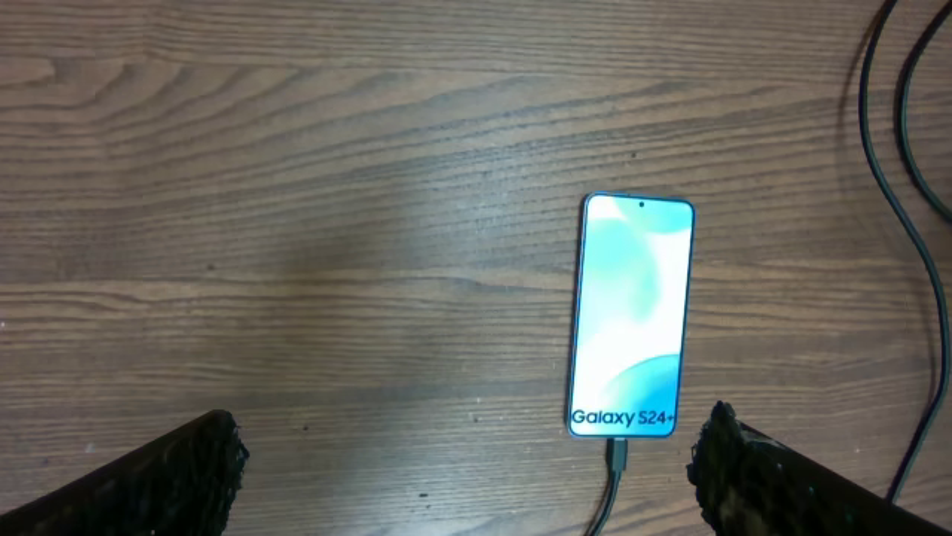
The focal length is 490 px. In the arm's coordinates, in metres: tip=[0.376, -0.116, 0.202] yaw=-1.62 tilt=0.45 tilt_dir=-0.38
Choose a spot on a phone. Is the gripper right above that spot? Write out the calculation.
Phone: at (635, 228)
Going straight down, the gripper lands at: (423, 311)
Gap right in the image: about 0.135 m
Gap up in the image: about 0.054 m
Image right, in the arm's axes = (cos(yaw), sin(yaw)) = (cos(-1.62), sin(-1.62)) = (-0.049, -0.999)
Image up, in the arm's axes = (-sin(yaw), cos(yaw)) = (0.999, -0.049)
Move = gap right * image right + gap up * image up = 0.135 * (-0.049, -0.999) + 0.054 * (0.999, -0.049) = (0.047, -0.138) m
New position = tip + move = (0.376, -0.116) + (0.047, -0.138) = (0.423, -0.254) m
Distance to move = sqrt(0.047^2 + (-0.138)^2) = 0.146 m
Lined up (within 0.02 m)? 0.146 >= 0.02, so no
